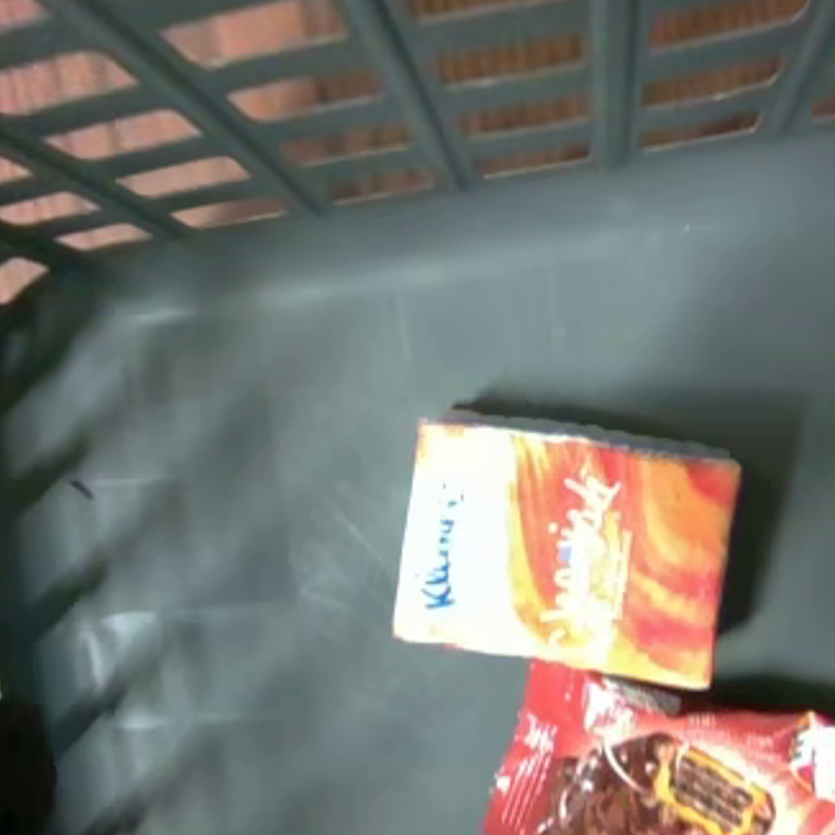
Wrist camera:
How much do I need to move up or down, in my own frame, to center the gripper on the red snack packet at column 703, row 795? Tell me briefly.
It's 3.5 inches down.
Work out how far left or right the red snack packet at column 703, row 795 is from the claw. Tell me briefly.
About 2.4 inches right, I think.
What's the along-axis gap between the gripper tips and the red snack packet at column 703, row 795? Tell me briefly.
Estimated 2.8 inches.
